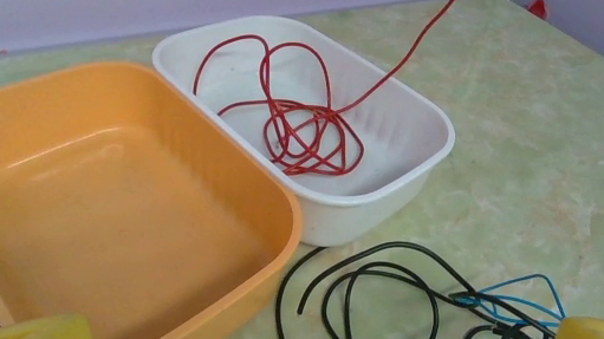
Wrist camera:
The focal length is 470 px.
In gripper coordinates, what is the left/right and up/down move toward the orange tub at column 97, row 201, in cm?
Left 16.9 centimeters / down 11.9 centimeters
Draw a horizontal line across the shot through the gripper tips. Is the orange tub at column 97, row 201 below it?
No
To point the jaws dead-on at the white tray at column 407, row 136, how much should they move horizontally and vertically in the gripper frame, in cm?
Right 7.2 centimeters / down 10.4 centimeters
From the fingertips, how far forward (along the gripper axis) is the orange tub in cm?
21.7 centimeters
